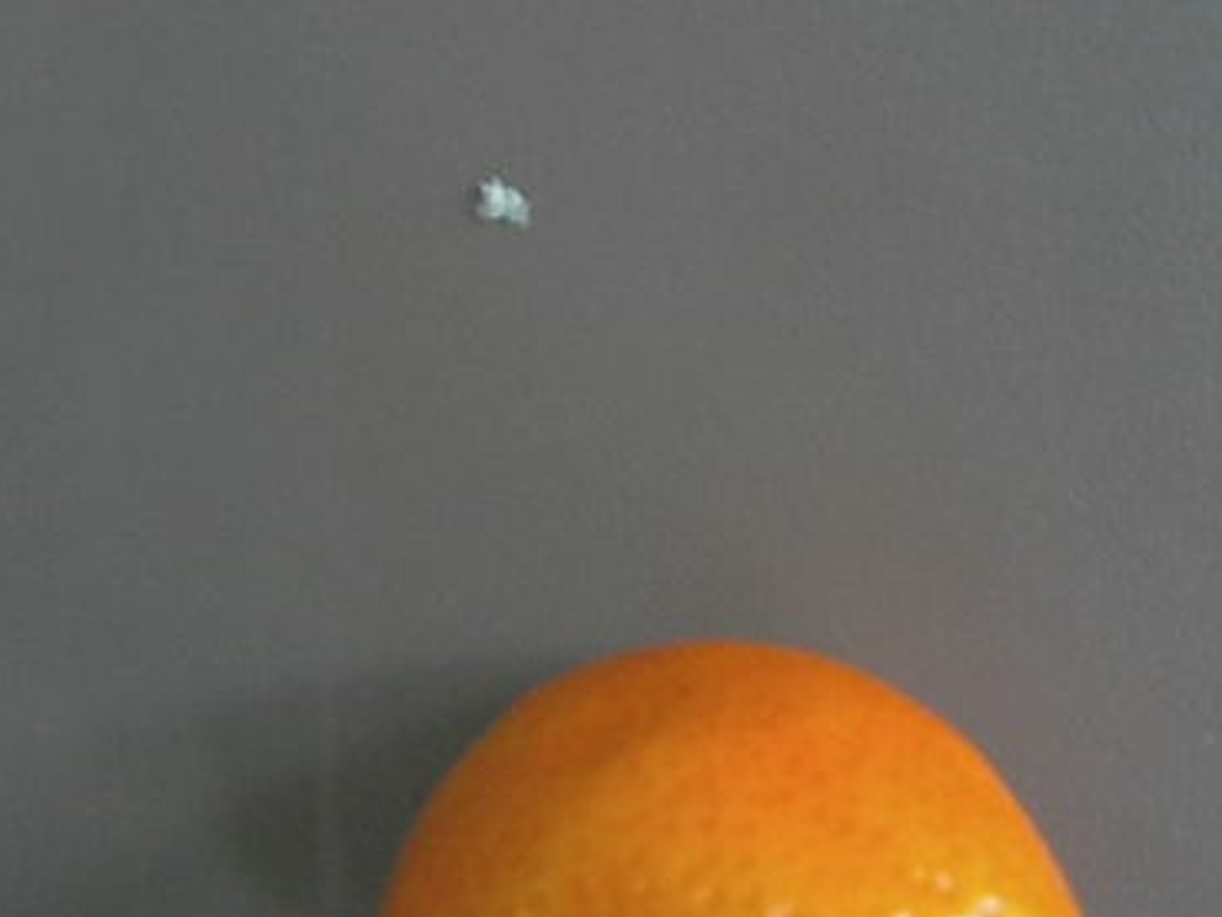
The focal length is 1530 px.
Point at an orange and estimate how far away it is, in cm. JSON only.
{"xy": [705, 838], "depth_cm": 12.4}
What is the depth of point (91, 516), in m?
0.184
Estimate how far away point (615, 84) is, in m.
0.178
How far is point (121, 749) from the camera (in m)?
0.184
